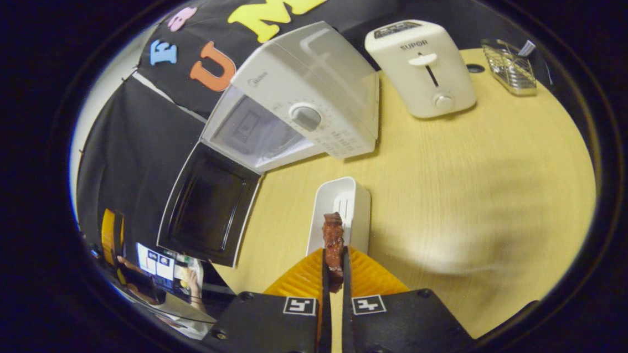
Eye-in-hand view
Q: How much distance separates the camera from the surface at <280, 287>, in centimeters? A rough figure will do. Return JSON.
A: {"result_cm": 8}
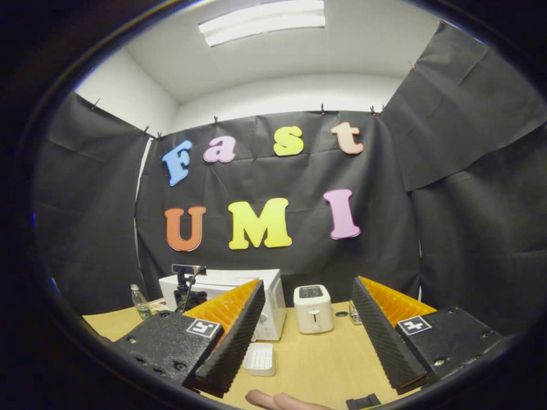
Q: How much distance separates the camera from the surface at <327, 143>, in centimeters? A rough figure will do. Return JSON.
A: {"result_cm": 106}
